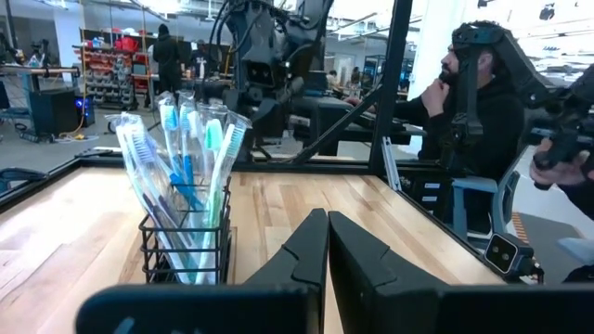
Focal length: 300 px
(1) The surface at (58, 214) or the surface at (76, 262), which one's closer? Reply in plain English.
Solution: The nearer one is the surface at (76, 262).
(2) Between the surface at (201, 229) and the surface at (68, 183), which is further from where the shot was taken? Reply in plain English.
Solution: Farther: the surface at (68, 183)
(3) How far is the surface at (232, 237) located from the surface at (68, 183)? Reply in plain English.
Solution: ~37.4 cm
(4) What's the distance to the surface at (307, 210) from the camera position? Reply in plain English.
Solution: The camera is 58.8 cm from the surface at (307, 210).
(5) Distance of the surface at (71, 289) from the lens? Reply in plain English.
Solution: 33.5 cm from the camera.
